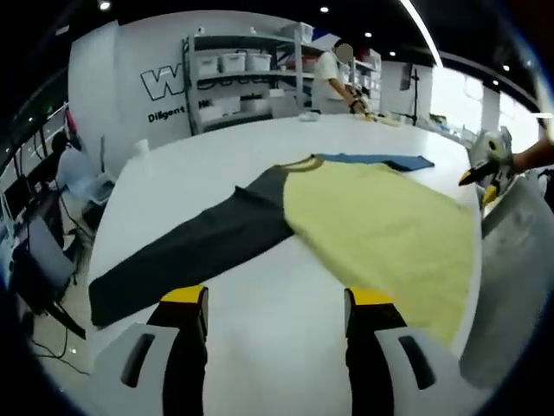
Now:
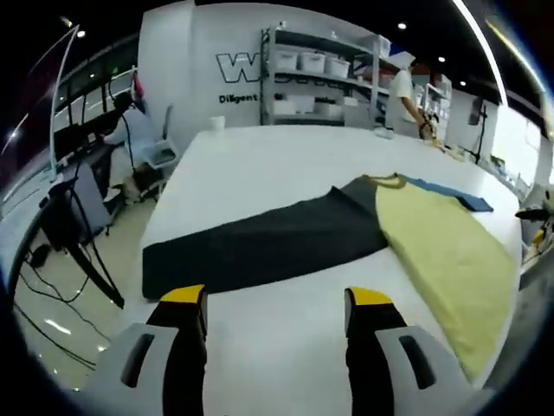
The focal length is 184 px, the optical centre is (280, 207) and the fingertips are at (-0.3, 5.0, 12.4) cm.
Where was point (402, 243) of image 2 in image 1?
[311, 227]
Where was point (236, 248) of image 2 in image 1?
[157, 266]
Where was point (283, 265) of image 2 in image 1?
[195, 272]
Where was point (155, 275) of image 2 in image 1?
[100, 306]
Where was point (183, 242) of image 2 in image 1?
[117, 271]
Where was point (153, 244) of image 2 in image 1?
[95, 280]
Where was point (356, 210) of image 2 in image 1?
[259, 204]
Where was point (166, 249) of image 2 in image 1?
[106, 281]
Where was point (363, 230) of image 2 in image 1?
[266, 224]
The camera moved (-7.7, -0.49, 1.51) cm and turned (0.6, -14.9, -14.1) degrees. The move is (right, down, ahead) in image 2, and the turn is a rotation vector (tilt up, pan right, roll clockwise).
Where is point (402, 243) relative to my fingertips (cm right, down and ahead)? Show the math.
In image 1: (311, 227)
Lens distortion: too large to triangulate
Depth by eye ≈ 21.1 cm
Right of the camera ≈ 17.1 cm
Down from the camera ≈ 5.1 cm
Offset = (right, down, depth) − fingertips = (17.1, 5.1, 21.1) − (-0.3, 5.0, 12.4) = (17.4, 0.1, 8.7) cm
Would closing now pinch that exact spot? no
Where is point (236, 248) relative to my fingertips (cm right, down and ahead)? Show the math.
In image 1: (157, 266)
Lens distortion: too large to triangulate
Depth by eye ≈ 22.0 cm
Right of the camera ≈ -5.4 cm
Down from the camera ≈ 5.1 cm
Offset = (right, down, depth) − fingertips = (-5.4, 5.1, 22.0) − (-0.3, 5.0, 12.4) = (-5.1, 0.1, 9.6) cm
Would closing now pinch that exact spot? no
